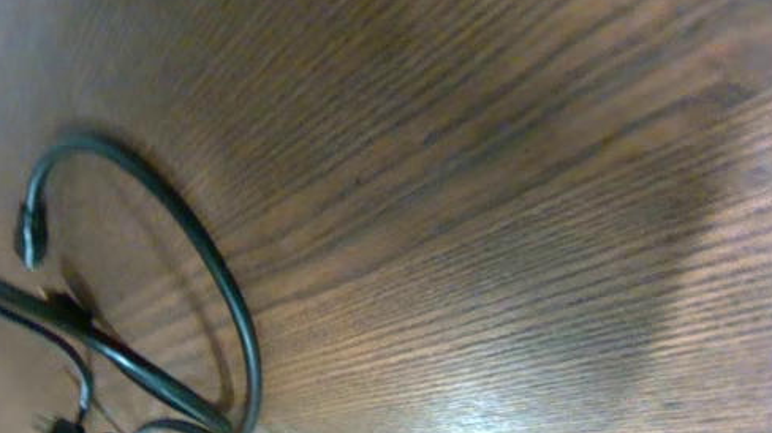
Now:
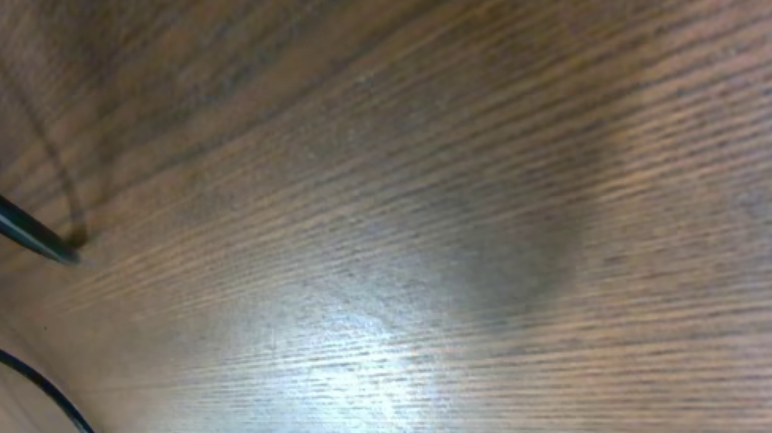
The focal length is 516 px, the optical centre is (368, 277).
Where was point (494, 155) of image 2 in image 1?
[556, 315]
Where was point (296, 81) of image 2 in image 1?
[383, 250]
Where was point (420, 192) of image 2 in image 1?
[492, 340]
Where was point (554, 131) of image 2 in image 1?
[607, 300]
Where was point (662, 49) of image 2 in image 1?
[693, 245]
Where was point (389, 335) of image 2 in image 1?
out of view
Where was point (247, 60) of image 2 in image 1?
[342, 233]
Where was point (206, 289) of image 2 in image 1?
[299, 407]
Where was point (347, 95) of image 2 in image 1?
[427, 263]
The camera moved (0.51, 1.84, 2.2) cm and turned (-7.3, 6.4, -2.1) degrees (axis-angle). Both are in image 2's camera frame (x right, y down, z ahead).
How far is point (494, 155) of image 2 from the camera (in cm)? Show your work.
Same point in image 1: (556, 315)
Lens distortion: small
Without the rotation = (556, 315) rotated by (7.3, -6.4, 2.1) degrees = (492, 255)
Parallax in y = 255 - 155 = 100 px
Pixels from centre = 255 - 277 = -22 px
Depth = (focal length * move down - pixels from centre * move ahead) / parallax = (516 * 1.84 - (-22) * 2.2) / 100 = (949.44 - (-48.4)) / 100 = 997.84 / 100 = 10.0 cm
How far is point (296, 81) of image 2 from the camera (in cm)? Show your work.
Same point in image 1: (383, 250)
Lens distortion: small
Without the rotation = (383, 250) rotated by (7.3, -6.4, 2.1) degrees = (327, 183)
Parallax in y = 183 - 81 = 102 px
Pixels from centre = 183 - 277 = -94 px
Depth = (focal length * move down - pixels from centre * move ahead) / parallax = (516 * 1.84 - (-94) * 2.2) / 102 = (949.44 - (-206.8)) / 102 = 1156.24 / 102 = 11.3 cm
